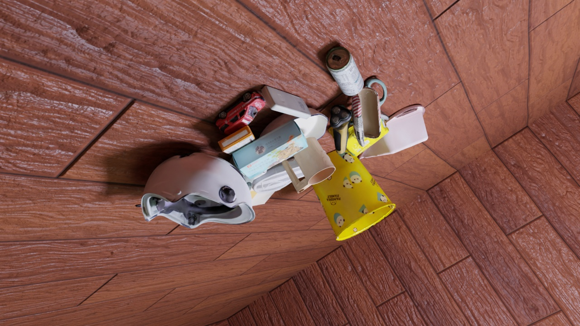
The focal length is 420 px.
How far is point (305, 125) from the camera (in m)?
1.080
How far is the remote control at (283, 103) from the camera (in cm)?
94.1
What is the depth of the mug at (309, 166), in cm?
112.7
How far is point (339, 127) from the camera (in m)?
1.112
